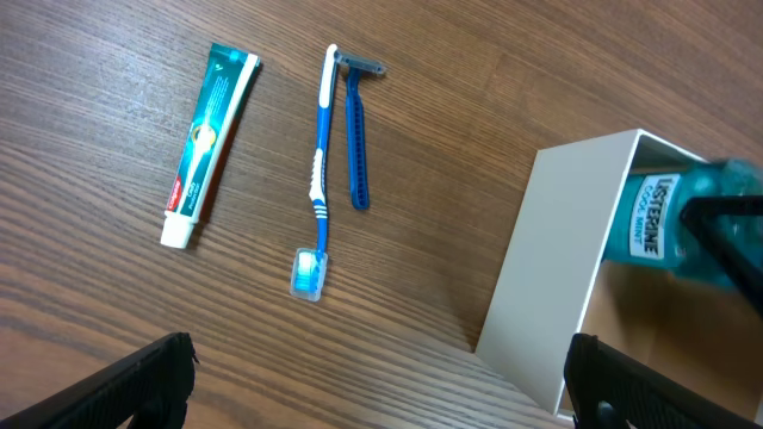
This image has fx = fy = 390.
(1) Need to know: does aligning with the blue razor seen at [361, 66] require a leftward move of the jaws?
Solution: Yes
(2) Need to know: does aligning with the toothbrush seen at [311, 261] require a leftward move of the jaws?
Solution: Yes
(3) Up-down offset from the TCP line to the blue razor seen at [361, 66], per the wrist camera? No need to be exact.
Solution: It's 5 centimetres up.
